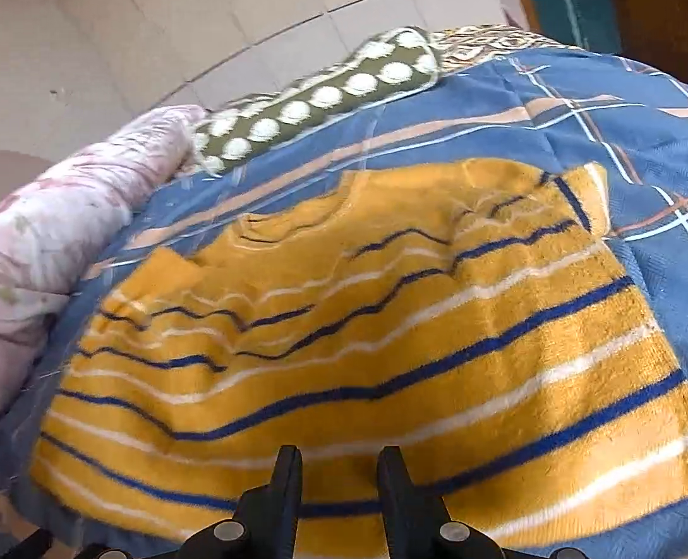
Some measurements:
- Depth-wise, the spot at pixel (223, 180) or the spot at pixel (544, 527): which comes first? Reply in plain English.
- Of the spot at pixel (223, 180) and the spot at pixel (544, 527), the camera is closer to the spot at pixel (544, 527).
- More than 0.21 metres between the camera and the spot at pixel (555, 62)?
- Yes.
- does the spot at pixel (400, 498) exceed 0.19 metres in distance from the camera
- No.
